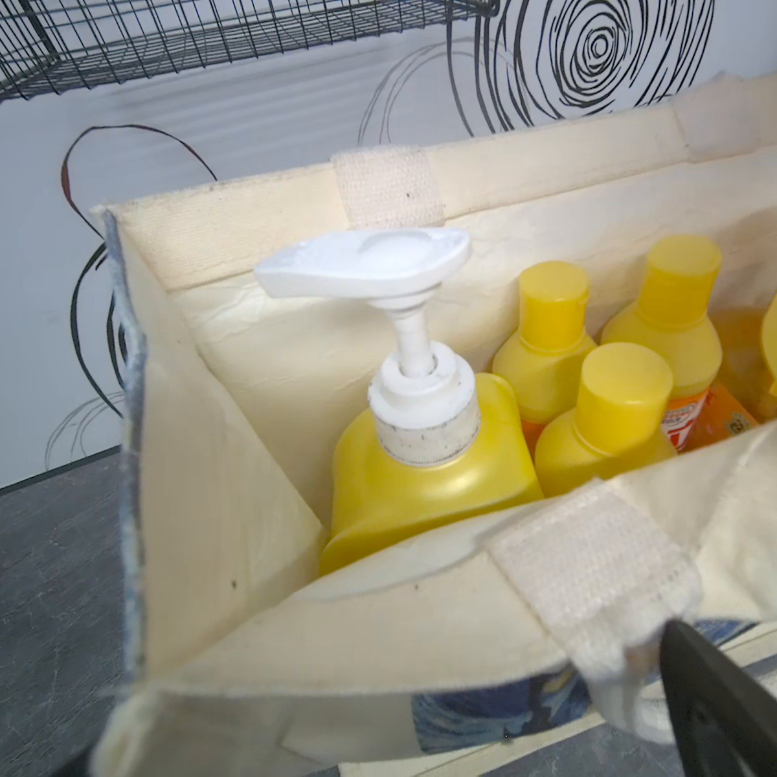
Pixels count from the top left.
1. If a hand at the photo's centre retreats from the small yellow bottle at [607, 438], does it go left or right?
Left
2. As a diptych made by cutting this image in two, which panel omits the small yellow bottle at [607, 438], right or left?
Left
